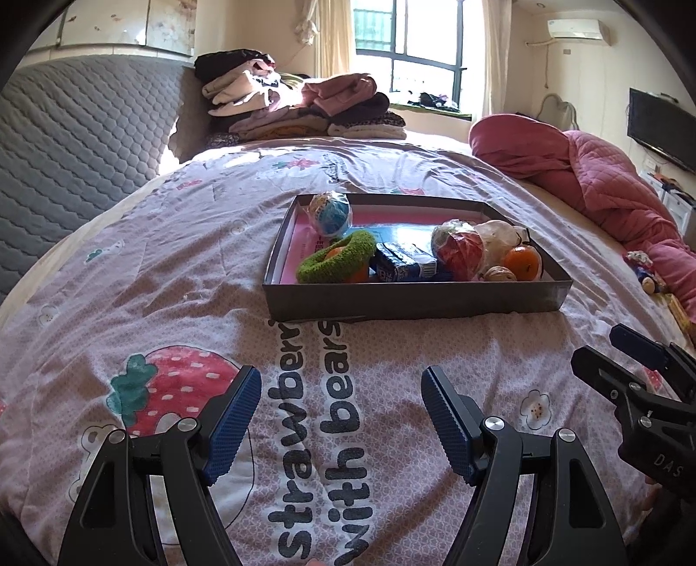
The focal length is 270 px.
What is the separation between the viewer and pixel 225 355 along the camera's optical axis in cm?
17.5

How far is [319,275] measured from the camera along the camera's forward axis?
0.201m

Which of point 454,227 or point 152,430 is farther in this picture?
point 454,227

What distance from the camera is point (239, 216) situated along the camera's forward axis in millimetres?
344

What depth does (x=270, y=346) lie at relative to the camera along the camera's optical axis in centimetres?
18.7

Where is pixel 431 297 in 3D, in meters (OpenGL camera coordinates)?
(0.067, 0.001, -0.200)

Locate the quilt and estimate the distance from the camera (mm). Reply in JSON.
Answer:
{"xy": [173, 270], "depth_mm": 254}

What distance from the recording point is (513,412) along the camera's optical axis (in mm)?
141

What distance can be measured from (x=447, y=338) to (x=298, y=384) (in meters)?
0.113

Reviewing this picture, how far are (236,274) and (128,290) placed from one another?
5.18 inches

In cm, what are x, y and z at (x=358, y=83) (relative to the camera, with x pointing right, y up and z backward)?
(6.8, 99.7, -95.3)

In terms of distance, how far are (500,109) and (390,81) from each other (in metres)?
1.408

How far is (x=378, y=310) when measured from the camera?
8.11 inches

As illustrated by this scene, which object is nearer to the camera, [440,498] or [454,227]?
[440,498]

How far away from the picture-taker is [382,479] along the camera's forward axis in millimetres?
120

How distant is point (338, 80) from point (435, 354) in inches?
51.51

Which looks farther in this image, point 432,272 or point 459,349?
point 432,272

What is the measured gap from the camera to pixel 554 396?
0.475ft
